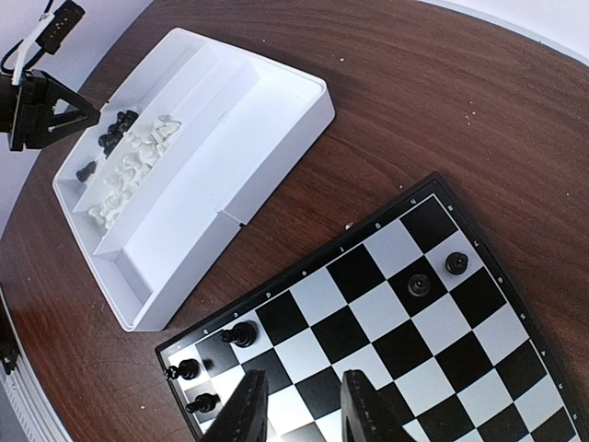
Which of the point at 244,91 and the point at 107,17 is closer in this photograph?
the point at 244,91

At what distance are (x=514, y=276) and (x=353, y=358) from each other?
13.4cm

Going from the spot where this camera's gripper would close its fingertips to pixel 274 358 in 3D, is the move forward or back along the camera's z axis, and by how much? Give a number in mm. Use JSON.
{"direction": "forward", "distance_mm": 120}

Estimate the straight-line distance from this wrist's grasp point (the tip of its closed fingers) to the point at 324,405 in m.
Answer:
0.13

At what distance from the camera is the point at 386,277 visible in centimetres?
20.8

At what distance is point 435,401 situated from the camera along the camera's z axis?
17.1cm

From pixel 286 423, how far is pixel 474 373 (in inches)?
5.40

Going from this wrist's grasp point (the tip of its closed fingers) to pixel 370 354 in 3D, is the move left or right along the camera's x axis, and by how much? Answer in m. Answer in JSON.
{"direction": "right", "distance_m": 0.046}

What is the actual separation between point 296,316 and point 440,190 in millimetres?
140

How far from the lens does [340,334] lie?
205 millimetres

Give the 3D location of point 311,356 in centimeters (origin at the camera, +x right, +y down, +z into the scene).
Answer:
(0.9, 9.7, 20.6)

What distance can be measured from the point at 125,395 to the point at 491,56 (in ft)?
1.70

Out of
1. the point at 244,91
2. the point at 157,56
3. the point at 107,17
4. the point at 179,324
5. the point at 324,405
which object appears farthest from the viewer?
the point at 107,17

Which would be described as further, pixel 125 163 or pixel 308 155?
pixel 125 163

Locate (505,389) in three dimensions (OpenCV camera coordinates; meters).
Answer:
(0.140, 0.116, 0.158)

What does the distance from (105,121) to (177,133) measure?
0.420 feet

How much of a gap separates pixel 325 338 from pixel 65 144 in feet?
1.71

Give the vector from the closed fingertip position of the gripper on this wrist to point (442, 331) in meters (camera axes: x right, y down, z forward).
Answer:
(0.094, 0.021, 0.093)

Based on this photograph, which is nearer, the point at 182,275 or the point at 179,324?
the point at 182,275

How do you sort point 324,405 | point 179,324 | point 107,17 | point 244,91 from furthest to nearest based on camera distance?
point 107,17
point 244,91
point 179,324
point 324,405

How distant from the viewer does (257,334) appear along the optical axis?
0.22 metres

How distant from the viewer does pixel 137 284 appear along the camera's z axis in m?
0.28

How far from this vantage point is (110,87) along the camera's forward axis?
427 millimetres

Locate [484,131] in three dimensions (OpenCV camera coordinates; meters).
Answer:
(0.160, -0.075, 0.231)

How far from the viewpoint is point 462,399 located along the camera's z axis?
0.17m

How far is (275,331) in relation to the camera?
0.22 meters

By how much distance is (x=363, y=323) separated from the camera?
0.665 feet
